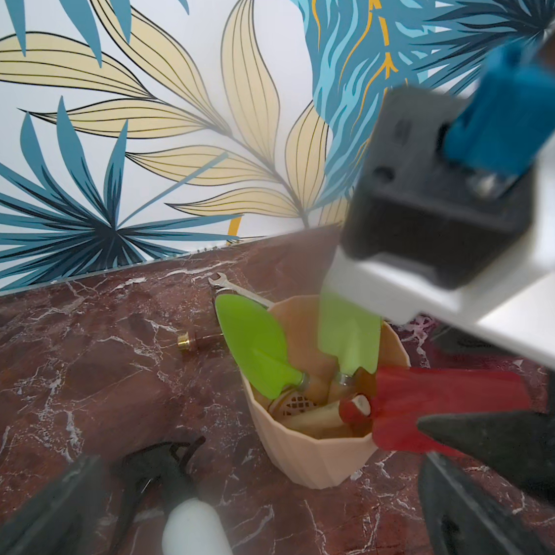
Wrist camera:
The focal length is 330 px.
Query: sideways + vertical offset from gripper axis to the spray bottle at (195, 539)
In cm, please.
Result: Left: 4.8 cm and down: 19.1 cm.
Query: Please estimate the fingertips' distance from the brass fitting at (186, 341). In cm, please.
Result: 34.1 cm.
Query: How much farther forward along the gripper's axis is the spray bottle at (195, 539) than the fingertips? In cm, please.
Result: 7.9 cm.
